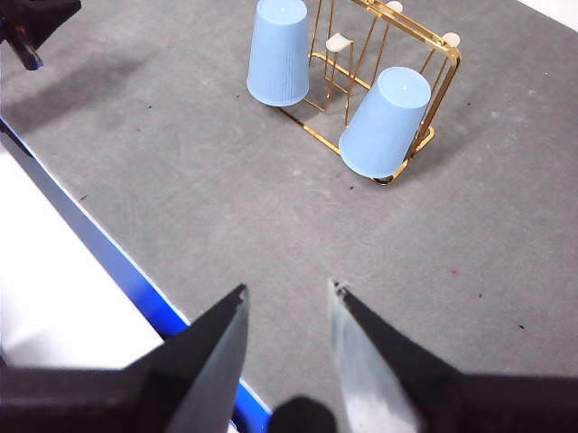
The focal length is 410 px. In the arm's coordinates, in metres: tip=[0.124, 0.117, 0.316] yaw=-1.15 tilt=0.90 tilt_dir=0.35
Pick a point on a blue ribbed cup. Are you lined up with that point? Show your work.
Blue ribbed cup: pixel (277, 80)
Going straight down, the gripper lands at: (265, 400)
Error right in the image: about -0.004 m
Error up in the image: about 0.345 m
Image right, in the arm's axes = (cos(yaw), sin(yaw)) = (cos(-1.15), sin(-1.15)) = (0.408, -0.913)
Image up, in the arm's axes = (-sin(yaw), cos(yaw)) = (0.913, 0.408)
Move = error right * image right + error up * image up = -0.004 * (0.408, -0.913) + 0.345 * (0.913, 0.408) = (0.313, 0.144) m
New position = tip + move = (0.124, 0.117) + (0.313, 0.144) = (0.437, 0.261) m
Distance to move = sqrt(0.313^2 + 0.144^2) = 0.345 m
Lined up (within 0.02 m)? 0.345 >= 0.02, so no
